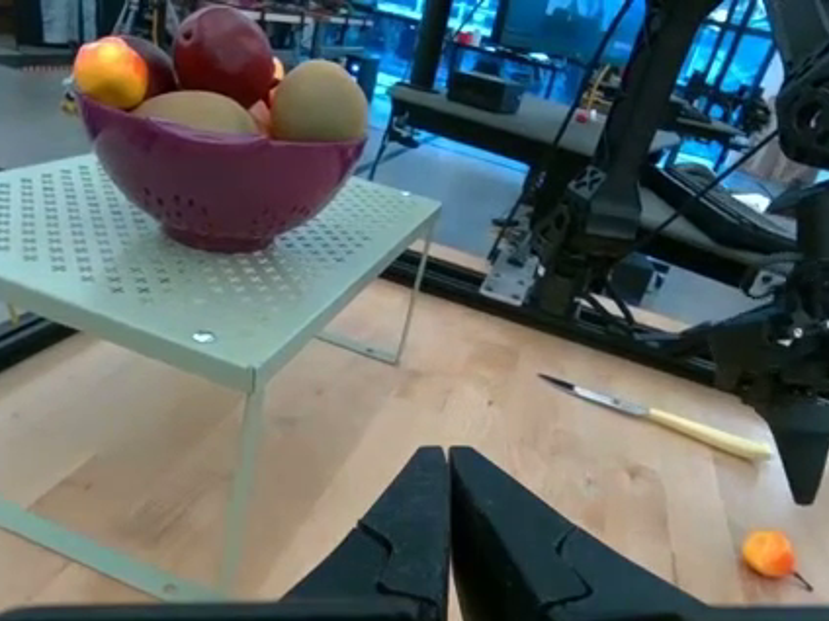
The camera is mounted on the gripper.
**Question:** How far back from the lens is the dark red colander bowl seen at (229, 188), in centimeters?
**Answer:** 28.6 cm.

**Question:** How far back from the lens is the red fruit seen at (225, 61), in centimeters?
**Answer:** 29.7 cm.

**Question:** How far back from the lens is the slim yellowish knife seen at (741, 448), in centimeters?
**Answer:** 56.2 cm.

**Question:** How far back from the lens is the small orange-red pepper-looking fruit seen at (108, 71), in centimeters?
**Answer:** 28.1 cm.

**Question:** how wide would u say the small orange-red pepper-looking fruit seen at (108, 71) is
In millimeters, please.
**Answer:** 32 mm.

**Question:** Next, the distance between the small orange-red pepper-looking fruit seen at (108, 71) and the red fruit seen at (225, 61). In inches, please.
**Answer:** 2.1 in.

